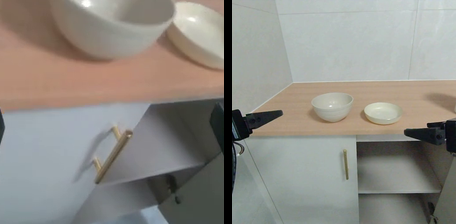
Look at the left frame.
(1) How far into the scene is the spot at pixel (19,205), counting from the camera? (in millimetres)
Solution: 488 mm
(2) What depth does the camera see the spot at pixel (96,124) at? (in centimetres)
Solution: 36.0 cm
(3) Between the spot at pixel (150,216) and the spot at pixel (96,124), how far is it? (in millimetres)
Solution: 816 mm
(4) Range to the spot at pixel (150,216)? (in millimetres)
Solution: 1066 mm
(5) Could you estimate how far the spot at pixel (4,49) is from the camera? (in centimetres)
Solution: 28.7 cm
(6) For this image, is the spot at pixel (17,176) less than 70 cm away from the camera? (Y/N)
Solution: Y
